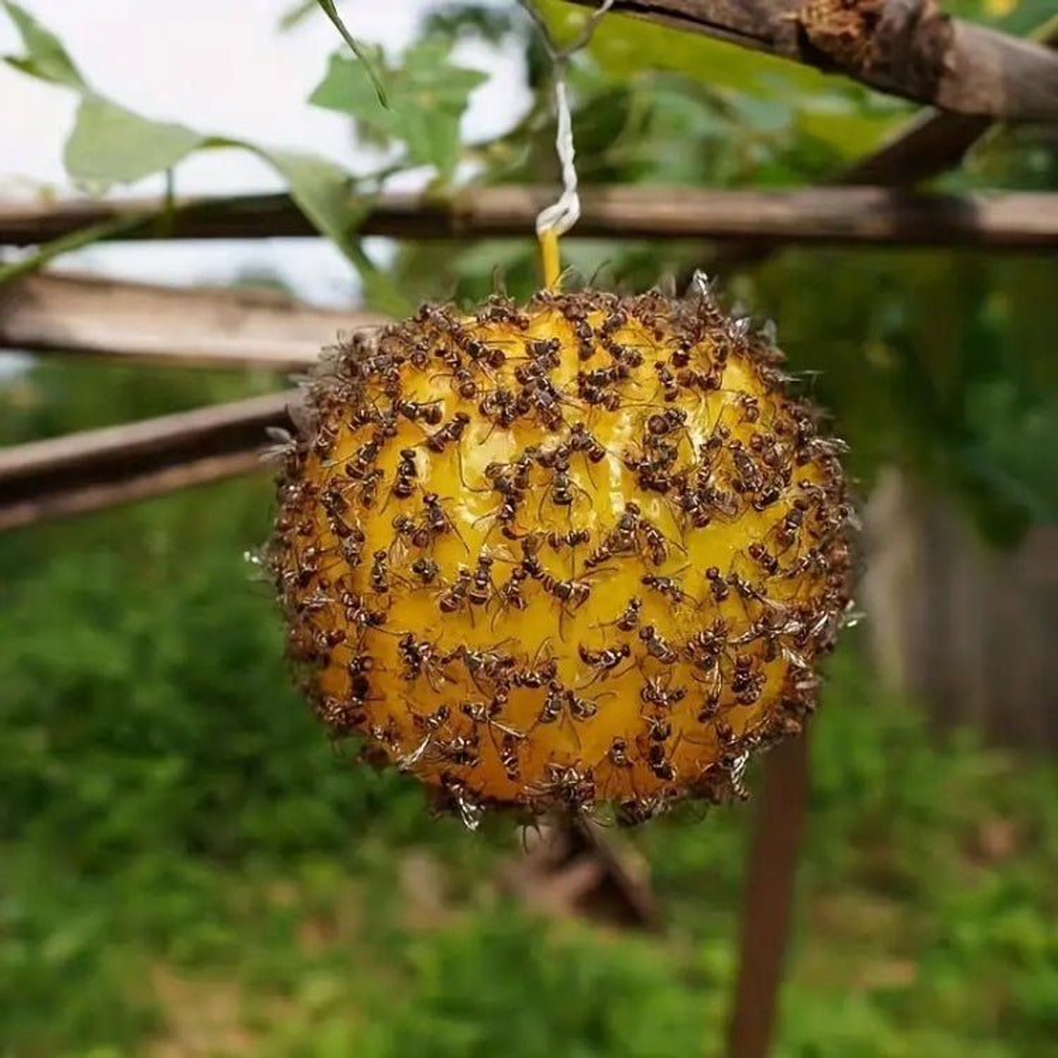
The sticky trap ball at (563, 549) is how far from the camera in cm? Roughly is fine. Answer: 34
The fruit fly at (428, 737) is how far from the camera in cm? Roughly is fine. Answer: 35
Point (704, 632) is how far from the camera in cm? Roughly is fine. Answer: 34
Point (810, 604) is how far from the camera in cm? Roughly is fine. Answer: 36
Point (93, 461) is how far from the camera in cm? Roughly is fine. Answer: 51
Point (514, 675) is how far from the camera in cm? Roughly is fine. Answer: 34
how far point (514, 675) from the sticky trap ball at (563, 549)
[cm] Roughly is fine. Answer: 2
